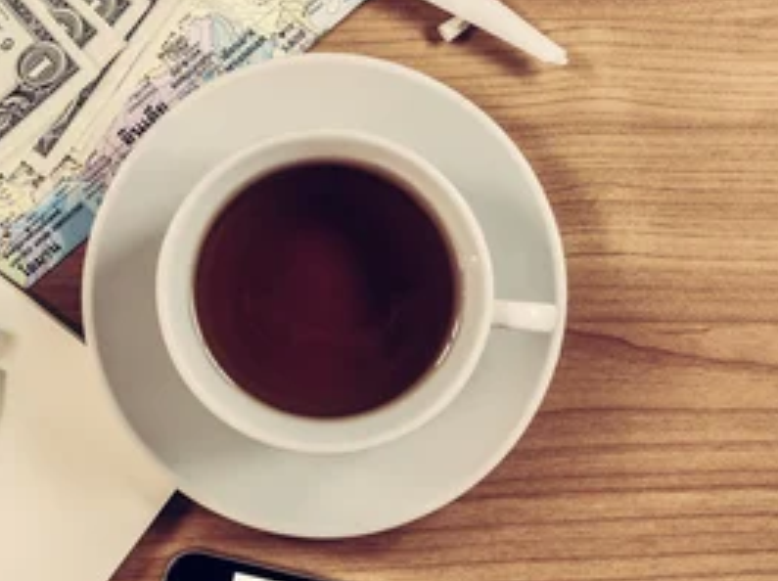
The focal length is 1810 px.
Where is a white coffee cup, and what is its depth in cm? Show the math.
Position in the image: (406, 403)
Endpoints: (157, 283), (559, 312)
Size in the image = sqrt((559 - 157)**2 + (312 - 283)**2) = 403 px
True size ~ 10.8 cm
Distance = focal length * true size / size in the image = 1810 * 10.8 / 403 = 48.5 cm
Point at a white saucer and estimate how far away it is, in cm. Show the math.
Position in the image: (280, 470)
Endpoints: (315, 535), (327, 54)
Size in the image = sqrt((327 - 315)**2 + (535 - 54)**2) = 481 px
True size ~ 13.8 cm
Distance = focal length * true size / size in the image = 1810 * 13.8 / 481 = 51.9 cm
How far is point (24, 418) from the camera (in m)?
0.54
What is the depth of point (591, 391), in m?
0.55
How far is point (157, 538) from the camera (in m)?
0.55
